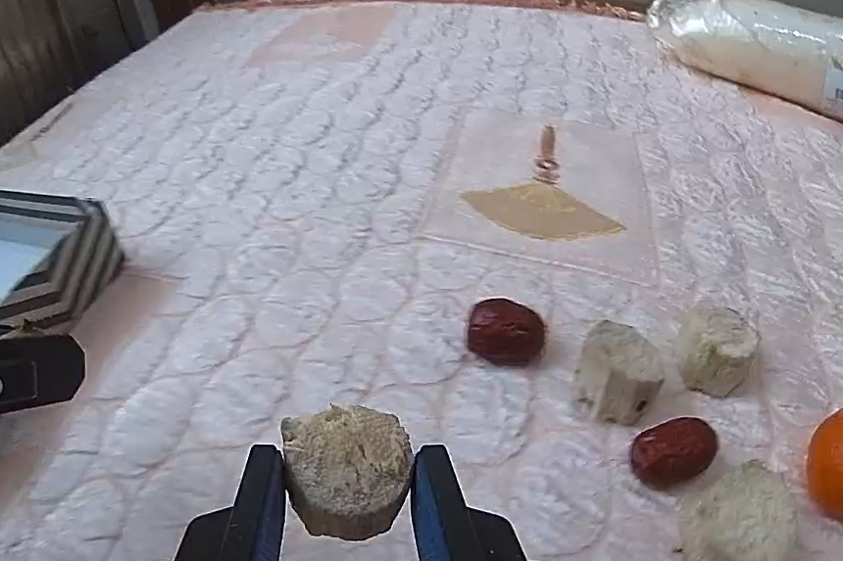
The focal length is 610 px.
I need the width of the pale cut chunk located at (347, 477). 2.4cm
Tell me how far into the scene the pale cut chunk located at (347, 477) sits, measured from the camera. 10.9cm
